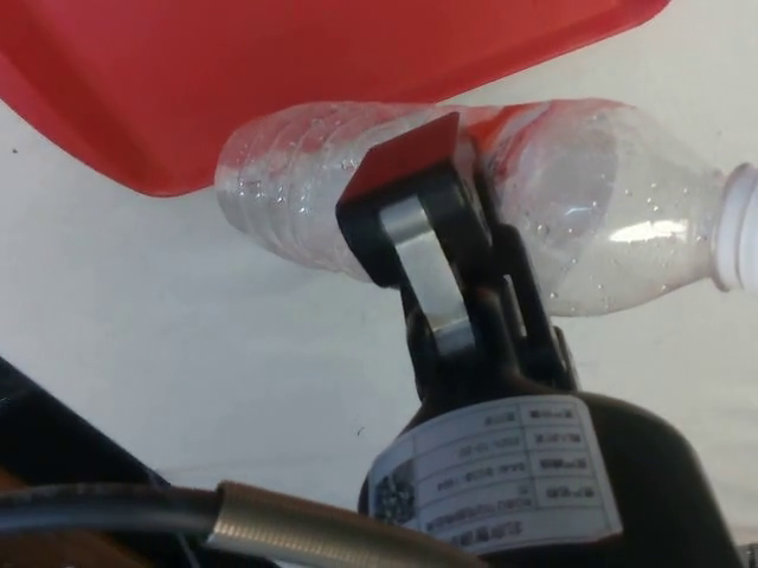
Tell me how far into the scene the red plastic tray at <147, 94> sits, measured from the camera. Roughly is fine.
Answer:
45 cm
